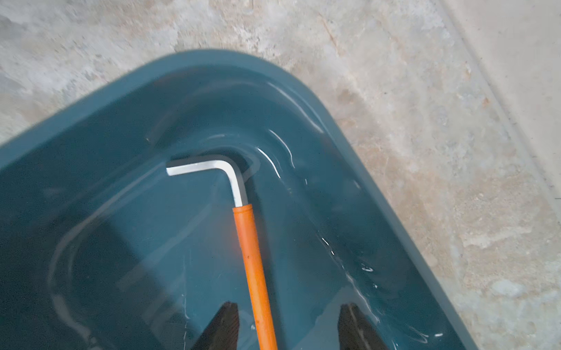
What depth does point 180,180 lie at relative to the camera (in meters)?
0.137

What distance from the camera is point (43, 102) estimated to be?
0.134 meters

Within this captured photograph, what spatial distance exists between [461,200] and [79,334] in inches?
10.63

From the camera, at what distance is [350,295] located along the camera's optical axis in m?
0.153

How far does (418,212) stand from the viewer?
17.8cm

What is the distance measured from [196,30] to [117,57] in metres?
0.048

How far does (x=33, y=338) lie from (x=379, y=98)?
0.241m

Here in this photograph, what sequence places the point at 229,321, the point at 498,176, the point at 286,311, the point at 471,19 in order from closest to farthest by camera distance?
the point at 229,321 → the point at 286,311 → the point at 471,19 → the point at 498,176

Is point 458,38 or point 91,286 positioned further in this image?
point 458,38

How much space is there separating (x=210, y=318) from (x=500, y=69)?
0.901ft

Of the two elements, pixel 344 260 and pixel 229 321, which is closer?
pixel 229 321

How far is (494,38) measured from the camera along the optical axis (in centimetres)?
17.4

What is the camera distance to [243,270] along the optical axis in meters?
0.144

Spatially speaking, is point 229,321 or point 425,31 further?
point 425,31

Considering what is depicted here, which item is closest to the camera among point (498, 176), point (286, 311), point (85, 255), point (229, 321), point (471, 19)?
point (229, 321)

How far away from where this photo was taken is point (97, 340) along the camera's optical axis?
0.129 meters

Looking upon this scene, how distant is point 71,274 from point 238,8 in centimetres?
17.6

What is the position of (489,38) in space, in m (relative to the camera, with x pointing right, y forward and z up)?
(0.163, 0.175, 0.100)

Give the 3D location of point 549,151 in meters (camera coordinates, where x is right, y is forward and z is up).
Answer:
(0.235, 0.193, 0.019)

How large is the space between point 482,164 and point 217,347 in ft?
0.777

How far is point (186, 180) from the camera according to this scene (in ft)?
0.451

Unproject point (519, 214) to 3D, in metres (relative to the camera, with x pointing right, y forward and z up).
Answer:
(0.213, 0.198, -0.032)

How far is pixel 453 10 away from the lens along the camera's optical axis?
0.178 meters
